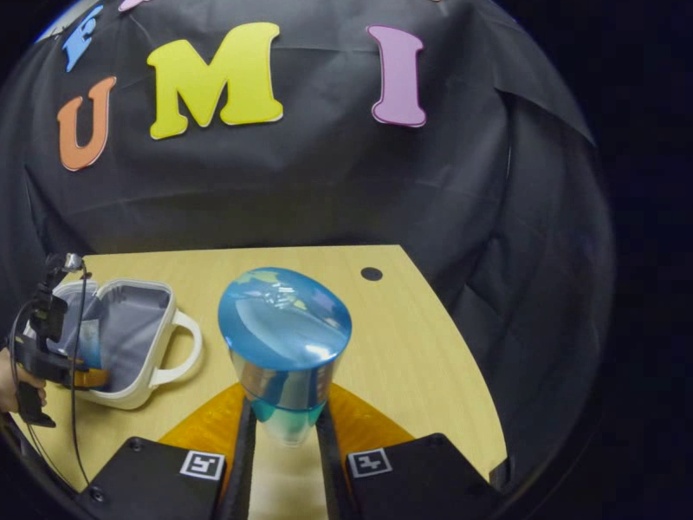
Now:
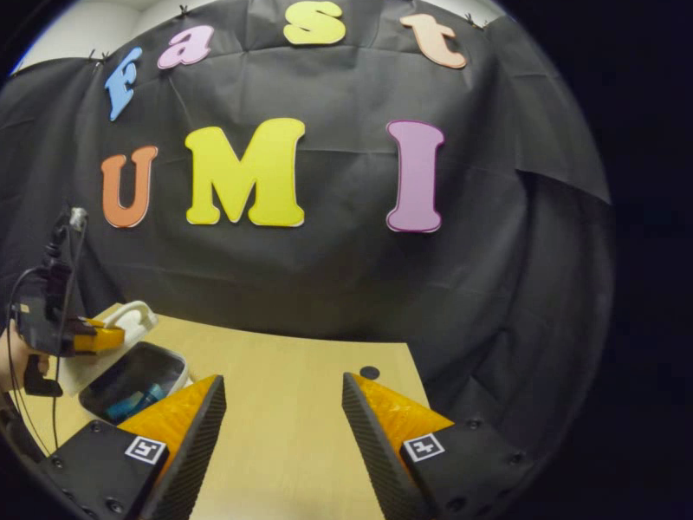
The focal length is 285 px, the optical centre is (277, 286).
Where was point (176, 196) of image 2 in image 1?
[137, 116]
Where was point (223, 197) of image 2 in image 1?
[191, 103]
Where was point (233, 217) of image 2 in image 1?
[203, 122]
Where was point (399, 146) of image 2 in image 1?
[380, 45]
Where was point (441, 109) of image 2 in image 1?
[418, 24]
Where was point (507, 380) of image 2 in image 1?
[502, 286]
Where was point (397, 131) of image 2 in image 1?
[376, 32]
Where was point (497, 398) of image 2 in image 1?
[494, 306]
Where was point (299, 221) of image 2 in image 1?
[277, 115]
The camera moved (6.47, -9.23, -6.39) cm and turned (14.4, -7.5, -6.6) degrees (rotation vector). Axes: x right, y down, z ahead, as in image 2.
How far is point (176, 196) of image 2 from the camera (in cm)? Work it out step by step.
Same point in image 1: (137, 116)
Lens distortion: too large to triangulate
Depth by eye ≈ 76.2 cm
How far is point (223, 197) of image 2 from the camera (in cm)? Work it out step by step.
Same point in image 1: (191, 103)
Lens distortion: too large to triangulate
Depth by eye ≈ 71.7 cm
